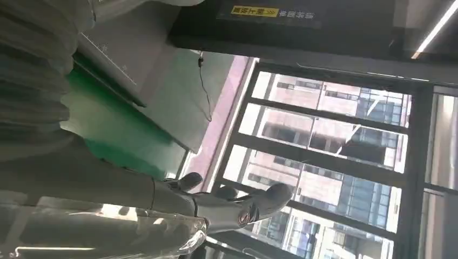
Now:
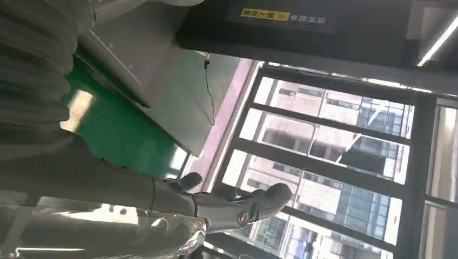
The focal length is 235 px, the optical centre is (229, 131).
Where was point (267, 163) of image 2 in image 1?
[267, 157]
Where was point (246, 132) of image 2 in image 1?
[245, 127]
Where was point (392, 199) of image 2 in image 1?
[392, 189]
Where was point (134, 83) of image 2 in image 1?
[129, 83]
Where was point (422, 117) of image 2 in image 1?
[419, 106]
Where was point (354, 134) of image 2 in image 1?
[354, 125]
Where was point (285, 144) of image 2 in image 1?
[285, 138]
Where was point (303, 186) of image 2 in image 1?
[304, 179]
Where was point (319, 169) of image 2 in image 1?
[319, 161]
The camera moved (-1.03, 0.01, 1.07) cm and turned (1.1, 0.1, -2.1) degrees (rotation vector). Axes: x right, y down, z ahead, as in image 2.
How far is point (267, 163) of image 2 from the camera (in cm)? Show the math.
Same point in image 1: (267, 157)
Lens distortion: small
Corrected for the turn = (267, 157) rotated by (-1.1, -0.1, 2.1) degrees = (266, 163)
Parallax in x = 266 - 267 = -1 px, too small to triangulate
Depth ≈ 321.9 cm
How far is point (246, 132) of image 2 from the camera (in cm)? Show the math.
Same point in image 1: (245, 127)
Lens distortion: small
Corrected for the turn = (245, 127) rotated by (-1.1, -0.1, 2.1) degrees = (245, 132)
Parallax in x = 245 - 246 = -1 px, too small to triangulate
Depth ≈ 343.8 cm
